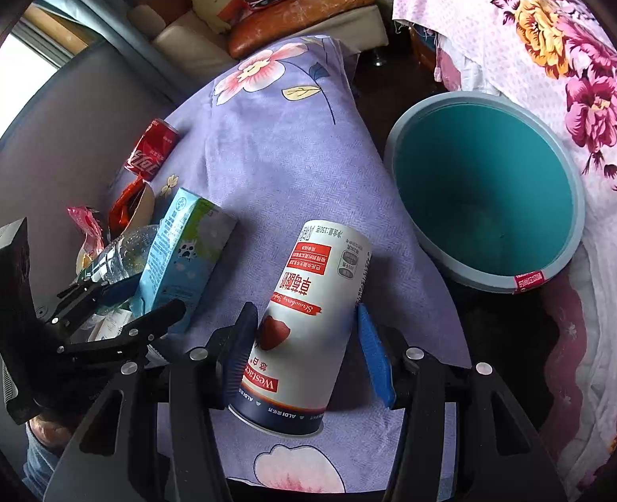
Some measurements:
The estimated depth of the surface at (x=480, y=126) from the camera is 23.3 cm.
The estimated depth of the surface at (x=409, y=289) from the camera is 13.4 cm.
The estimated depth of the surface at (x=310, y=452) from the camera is 12.2 cm.
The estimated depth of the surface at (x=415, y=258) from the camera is 14.2 cm.
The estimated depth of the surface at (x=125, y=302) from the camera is 18.7 cm.
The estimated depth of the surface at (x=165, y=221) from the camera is 17.5 cm.
